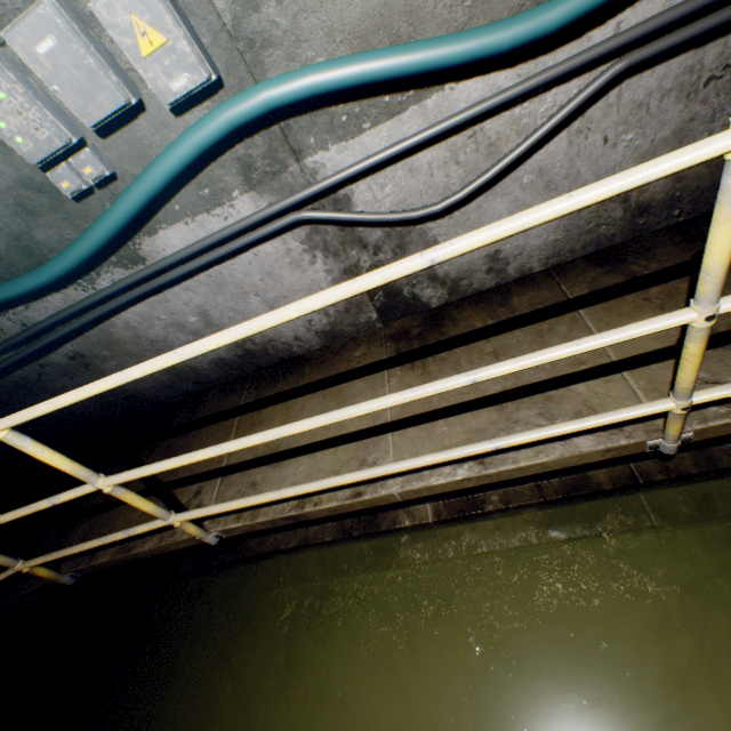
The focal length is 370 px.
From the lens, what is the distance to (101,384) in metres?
1.27

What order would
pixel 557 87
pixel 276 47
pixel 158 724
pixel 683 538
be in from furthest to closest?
1. pixel 158 724
2. pixel 683 538
3. pixel 557 87
4. pixel 276 47

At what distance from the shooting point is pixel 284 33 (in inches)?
65.0

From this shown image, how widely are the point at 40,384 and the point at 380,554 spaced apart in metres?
3.13

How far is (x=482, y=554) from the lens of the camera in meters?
2.37

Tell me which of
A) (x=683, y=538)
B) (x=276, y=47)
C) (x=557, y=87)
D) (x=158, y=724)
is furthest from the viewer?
(x=158, y=724)

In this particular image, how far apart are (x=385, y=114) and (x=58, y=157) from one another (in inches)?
69.9

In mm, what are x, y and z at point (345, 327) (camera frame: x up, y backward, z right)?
(304, -2908, -159)

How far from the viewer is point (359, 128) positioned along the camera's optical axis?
6.36 feet

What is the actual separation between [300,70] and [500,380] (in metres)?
1.84

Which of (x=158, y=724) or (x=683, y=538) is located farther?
(x=158, y=724)

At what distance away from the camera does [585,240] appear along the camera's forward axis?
2416 millimetres

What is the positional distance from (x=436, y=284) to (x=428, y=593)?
6.92 feet

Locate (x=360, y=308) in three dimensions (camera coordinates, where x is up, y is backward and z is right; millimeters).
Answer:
(431, -2783, -39)

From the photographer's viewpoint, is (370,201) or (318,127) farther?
(370,201)

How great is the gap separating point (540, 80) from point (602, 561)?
2610mm

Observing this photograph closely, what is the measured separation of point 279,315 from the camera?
1067 mm

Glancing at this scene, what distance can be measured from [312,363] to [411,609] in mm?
1859

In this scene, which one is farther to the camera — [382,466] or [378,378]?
[378,378]

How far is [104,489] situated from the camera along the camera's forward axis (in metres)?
1.77

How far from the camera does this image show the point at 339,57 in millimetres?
1722

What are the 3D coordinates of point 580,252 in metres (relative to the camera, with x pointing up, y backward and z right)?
(0.76, -2.48, 1.46)

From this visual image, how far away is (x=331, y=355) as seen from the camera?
2914mm
